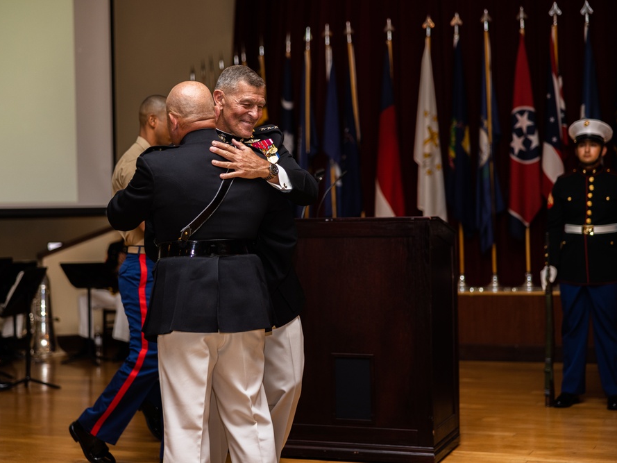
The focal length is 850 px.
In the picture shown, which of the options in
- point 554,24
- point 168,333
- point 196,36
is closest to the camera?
point 168,333

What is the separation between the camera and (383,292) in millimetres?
3482

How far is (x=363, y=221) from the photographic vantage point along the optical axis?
11.5 ft

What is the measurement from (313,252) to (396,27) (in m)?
4.49

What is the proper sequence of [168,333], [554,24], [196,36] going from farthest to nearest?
[196,36]
[554,24]
[168,333]

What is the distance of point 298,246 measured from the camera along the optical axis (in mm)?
3590

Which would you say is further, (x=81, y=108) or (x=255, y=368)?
(x=81, y=108)

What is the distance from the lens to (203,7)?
28.7ft

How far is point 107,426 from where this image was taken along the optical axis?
3401mm

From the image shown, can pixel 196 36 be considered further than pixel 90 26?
Yes

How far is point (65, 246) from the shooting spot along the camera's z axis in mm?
7912

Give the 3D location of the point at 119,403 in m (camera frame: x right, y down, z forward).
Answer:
(-0.75, 0.69, 3.39)

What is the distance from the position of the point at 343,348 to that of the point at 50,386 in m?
3.00

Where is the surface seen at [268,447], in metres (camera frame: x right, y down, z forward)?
(-0.11, 0.61, 2.39)

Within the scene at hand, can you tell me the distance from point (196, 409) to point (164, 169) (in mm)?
666

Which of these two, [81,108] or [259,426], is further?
[81,108]

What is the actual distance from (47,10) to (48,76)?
537mm

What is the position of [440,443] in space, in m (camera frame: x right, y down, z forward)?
(0.54, 0.87, 3.51)

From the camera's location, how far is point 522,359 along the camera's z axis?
663 cm

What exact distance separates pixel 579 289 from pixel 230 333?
314 centimetres

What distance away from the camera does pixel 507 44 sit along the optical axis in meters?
7.14

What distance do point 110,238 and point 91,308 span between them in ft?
3.63

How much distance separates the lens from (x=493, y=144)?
279 inches
